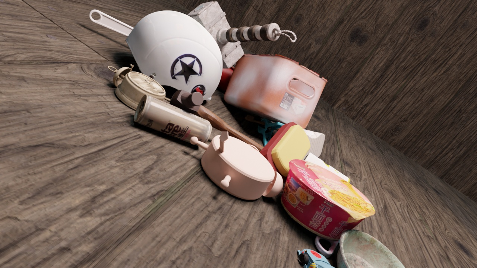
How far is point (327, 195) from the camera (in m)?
0.61
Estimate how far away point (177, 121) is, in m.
0.60
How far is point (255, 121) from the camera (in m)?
1.06
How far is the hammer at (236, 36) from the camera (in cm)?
87.6
